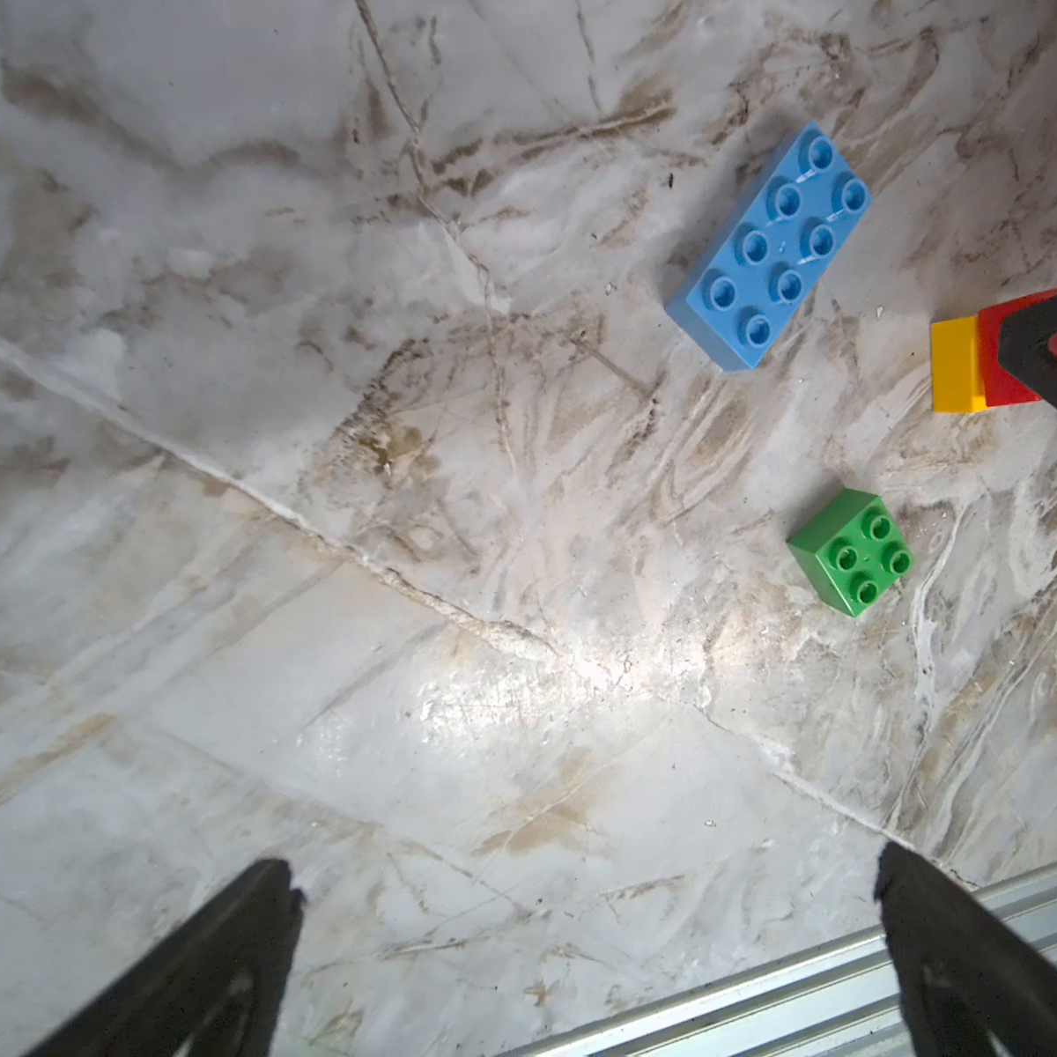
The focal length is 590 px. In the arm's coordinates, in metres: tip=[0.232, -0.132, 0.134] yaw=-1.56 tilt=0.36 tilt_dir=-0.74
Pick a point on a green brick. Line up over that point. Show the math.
Green brick: at (852, 552)
Going straight down, the gripper lands at: (500, 625)
Offset right in the image ≈ 0.124 m
Offset up in the image ≈ 0.023 m
Image right, in the arm's axes = (cos(yaw), sin(yaw)) = (cos(-1.56), sin(-1.56)) = (0.011, -1.000)
Image up, in the arm's axes = (-sin(yaw), cos(yaw)) = (1.000, 0.011)
Move = offset right × image right + offset up × image up = 0.124 × (0.011, -1.000) + 0.023 × (1.000, 0.011) = (0.024, -0.124) m
New position = tip + move = (0.232, -0.132) + (0.024, -0.124) = (0.256, -0.256) m
Length of the move = √(0.024² + (-0.124)²) = 0.126 m
Already lined up (within 0.02 m)? 0.126 ≥ 0.02, so no
